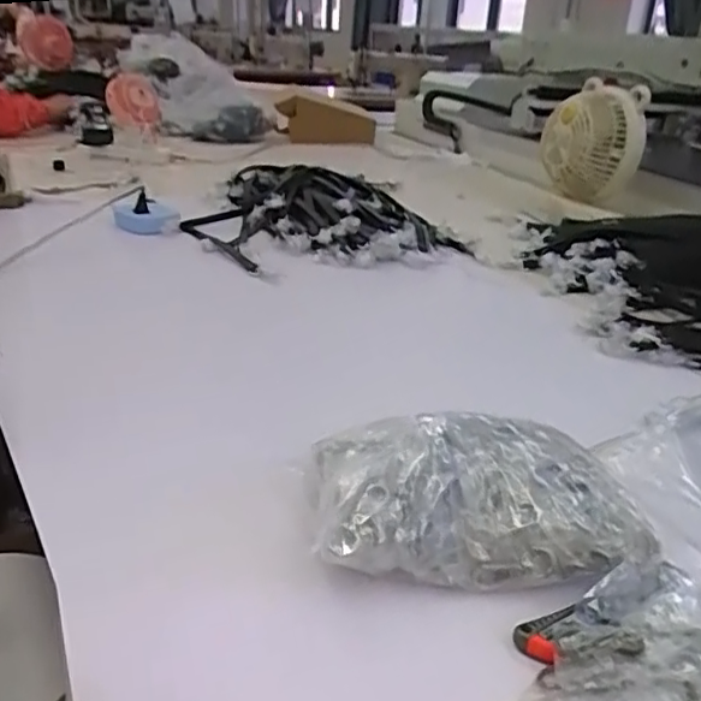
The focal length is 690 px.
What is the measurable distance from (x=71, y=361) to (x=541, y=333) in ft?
2.879

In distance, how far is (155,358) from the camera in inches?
54.70

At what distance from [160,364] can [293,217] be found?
402 mm

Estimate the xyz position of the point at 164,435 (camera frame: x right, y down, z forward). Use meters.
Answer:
(-0.401, 0.184, 1.488)

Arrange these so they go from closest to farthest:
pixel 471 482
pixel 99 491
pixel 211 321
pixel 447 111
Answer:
pixel 471 482 < pixel 211 321 < pixel 99 491 < pixel 447 111

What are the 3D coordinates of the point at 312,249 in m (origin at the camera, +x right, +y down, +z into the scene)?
(-0.068, -0.178, 1.225)

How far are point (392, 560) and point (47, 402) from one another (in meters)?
1.103

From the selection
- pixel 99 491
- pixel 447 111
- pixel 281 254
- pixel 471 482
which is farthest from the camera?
pixel 447 111

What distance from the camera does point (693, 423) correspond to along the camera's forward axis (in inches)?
26.46

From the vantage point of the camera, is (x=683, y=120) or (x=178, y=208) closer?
(x=178, y=208)

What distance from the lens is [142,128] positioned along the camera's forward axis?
6.999ft

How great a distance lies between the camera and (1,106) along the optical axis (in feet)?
6.997

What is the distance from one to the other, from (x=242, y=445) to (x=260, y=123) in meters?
1.175

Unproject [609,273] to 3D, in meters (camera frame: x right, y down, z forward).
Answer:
(0.402, -0.119, 1.085)

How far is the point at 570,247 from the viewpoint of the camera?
1.176 metres

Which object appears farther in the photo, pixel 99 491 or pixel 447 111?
pixel 447 111

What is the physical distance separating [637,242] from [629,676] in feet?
2.994

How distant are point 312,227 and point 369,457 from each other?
2.677ft

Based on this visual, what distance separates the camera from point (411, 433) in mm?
521

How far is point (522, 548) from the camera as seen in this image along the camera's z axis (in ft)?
1.613

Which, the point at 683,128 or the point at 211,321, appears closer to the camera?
the point at 211,321

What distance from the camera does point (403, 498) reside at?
0.483 m

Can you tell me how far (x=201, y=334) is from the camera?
1331 mm
